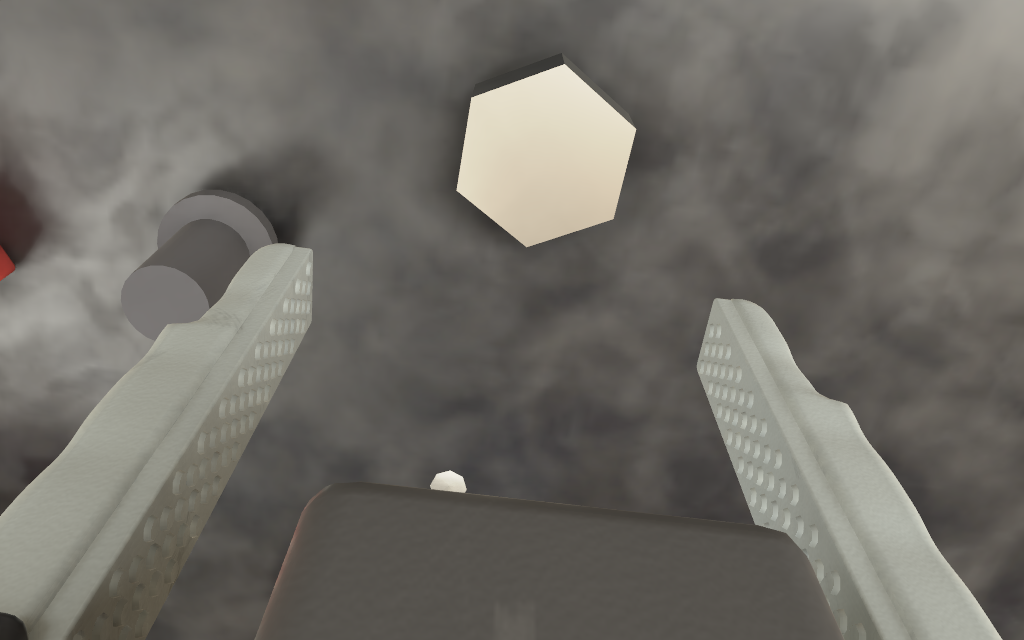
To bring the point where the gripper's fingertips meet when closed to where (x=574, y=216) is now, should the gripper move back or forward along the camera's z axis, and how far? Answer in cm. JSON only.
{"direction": "forward", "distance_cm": 9.9}

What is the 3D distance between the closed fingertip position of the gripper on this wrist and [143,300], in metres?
0.130

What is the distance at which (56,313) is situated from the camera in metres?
0.311

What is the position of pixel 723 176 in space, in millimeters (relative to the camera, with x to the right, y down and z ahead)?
(73, -50, 283)

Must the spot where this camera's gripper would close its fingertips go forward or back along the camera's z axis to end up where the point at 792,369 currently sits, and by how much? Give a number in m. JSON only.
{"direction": "back", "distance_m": 0.027}

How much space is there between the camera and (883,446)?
332 millimetres

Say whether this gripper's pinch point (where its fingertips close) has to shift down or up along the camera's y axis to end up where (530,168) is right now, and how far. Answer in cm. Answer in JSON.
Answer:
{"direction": "up", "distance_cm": 4.6}

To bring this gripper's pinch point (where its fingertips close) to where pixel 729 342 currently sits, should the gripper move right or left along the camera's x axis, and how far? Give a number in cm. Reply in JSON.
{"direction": "right", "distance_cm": 4.1}

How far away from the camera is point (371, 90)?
0.892ft

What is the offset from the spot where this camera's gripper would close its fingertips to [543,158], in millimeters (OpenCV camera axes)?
(10, -49, 90)

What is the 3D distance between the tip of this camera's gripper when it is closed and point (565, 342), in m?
0.146

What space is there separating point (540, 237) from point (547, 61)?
0.056 m

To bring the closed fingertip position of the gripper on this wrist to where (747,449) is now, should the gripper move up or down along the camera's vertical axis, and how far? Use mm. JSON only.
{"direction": "down", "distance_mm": 24}

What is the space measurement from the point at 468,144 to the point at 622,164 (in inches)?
1.94

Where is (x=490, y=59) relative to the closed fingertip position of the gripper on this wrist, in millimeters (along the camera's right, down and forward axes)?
(-7, -83, 98)

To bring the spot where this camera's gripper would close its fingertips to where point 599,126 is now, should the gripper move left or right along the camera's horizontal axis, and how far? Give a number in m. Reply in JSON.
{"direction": "right", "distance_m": 0.027}

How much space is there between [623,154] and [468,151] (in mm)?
49

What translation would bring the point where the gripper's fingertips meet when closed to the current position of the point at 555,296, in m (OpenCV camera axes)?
(0.016, -0.007, 0.136)

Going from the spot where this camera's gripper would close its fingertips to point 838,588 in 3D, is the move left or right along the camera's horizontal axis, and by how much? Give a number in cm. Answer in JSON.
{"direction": "right", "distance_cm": 4.0}

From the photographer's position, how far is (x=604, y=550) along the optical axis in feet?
0.154
